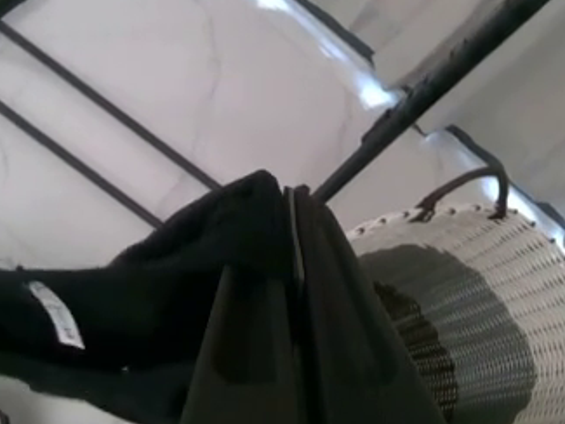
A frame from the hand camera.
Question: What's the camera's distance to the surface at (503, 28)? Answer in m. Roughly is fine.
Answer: About 0.55 metres.

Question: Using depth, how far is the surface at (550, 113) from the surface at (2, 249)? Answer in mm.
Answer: About 1176 millimetres.

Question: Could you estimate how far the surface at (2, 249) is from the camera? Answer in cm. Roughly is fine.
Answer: About 93 centimetres.

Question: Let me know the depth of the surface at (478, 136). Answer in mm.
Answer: About 1447 millimetres.

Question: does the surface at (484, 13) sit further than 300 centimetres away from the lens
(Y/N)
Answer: N.

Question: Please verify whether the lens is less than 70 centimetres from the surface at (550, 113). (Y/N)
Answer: N.

